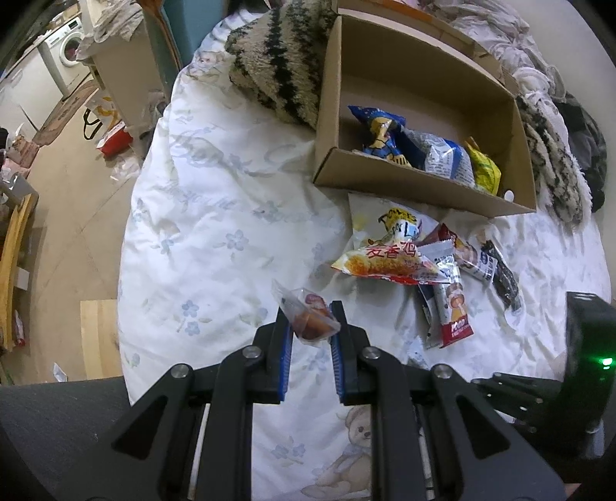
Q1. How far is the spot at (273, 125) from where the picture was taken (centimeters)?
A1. 27.7 centimeters.

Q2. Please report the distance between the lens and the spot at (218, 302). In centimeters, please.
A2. 19.8 centimeters.

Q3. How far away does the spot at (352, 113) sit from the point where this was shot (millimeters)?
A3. 244 millimeters.

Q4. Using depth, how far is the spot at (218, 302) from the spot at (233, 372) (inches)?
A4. 5.7 inches.

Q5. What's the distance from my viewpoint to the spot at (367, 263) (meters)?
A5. 0.187 meters.

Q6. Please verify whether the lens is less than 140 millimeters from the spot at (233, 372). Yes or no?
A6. Yes.

